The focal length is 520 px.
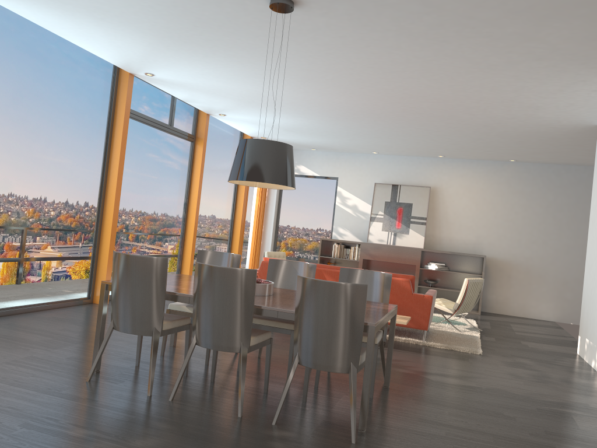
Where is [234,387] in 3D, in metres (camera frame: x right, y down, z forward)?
(-0.50, 1.30, 4.02)

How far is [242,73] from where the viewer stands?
6.47 metres

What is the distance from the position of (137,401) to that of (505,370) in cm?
391

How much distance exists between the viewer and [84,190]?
6667 mm

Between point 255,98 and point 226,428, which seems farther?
point 255,98

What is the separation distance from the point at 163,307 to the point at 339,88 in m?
4.04

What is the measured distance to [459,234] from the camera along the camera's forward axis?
10937 millimetres

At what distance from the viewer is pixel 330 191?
11937 millimetres

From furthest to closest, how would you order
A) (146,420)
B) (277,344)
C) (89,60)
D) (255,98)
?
(255,98)
(89,60)
(277,344)
(146,420)

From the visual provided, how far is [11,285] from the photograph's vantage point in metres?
5.73

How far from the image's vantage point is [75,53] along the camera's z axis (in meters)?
6.30

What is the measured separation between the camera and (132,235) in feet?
25.3

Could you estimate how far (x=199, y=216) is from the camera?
31.4 ft

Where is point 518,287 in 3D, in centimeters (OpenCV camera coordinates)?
(448, 139, 1053)

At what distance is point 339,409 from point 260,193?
8.56m

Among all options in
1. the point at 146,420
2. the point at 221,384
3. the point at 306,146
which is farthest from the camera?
the point at 306,146

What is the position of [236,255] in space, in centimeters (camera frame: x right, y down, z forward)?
(-61, 36, 511)

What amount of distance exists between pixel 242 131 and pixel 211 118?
959mm

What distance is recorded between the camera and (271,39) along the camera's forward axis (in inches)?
206

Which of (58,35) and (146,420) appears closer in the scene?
(146,420)

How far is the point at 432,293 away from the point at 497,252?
467 cm

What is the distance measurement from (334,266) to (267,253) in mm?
2689

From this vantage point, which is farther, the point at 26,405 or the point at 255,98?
the point at 255,98
